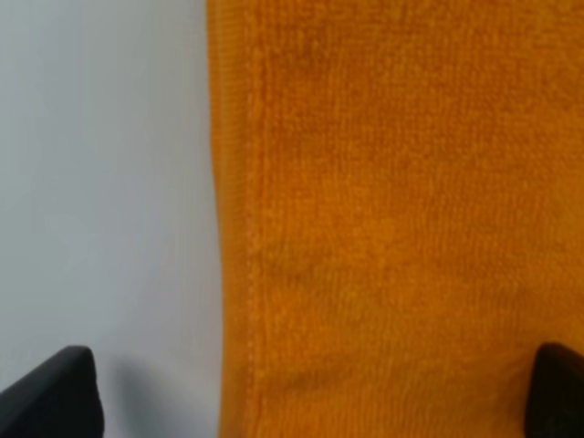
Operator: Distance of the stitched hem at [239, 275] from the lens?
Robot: About 11.3 cm.
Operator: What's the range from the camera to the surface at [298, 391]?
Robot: 12.0 cm.
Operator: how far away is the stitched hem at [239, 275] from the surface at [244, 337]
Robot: The distance is about 1.4 cm.
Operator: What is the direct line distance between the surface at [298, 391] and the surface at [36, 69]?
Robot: About 8.5 cm apart.
